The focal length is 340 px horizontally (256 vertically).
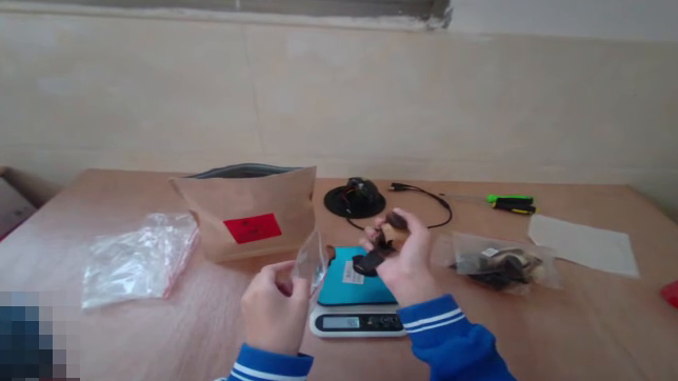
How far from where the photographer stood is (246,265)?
0.531 m

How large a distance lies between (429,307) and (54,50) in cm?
75.1

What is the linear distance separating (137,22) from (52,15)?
4.93 inches

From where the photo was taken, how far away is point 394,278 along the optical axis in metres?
0.341

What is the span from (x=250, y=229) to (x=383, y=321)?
0.246 meters

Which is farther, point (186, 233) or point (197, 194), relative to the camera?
point (186, 233)

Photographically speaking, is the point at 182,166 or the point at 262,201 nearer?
the point at 262,201

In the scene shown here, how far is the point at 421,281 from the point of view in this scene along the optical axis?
0.329 metres

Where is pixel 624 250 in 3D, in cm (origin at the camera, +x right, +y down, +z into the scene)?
(50.9, 14.4, 58.3)

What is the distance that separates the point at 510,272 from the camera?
47.5 cm

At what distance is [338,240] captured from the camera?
1.963ft

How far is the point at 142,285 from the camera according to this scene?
47.4 cm

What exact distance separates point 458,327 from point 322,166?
1.664 feet

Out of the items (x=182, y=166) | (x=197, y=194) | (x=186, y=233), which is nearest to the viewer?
(x=197, y=194)

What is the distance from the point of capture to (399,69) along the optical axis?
57.8 cm

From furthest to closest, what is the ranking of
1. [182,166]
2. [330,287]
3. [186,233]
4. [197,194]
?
[182,166] → [186,233] → [330,287] → [197,194]

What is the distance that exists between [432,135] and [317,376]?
57.5 centimetres

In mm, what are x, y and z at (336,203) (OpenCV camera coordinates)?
(-4, 36, 668)

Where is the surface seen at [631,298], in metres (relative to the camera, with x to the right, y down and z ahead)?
(0.450, 0.222, 0.494)

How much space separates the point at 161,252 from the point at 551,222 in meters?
0.695

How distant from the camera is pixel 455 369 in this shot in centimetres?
27.4

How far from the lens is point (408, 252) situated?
0.347 m

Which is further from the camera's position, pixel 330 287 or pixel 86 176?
pixel 86 176
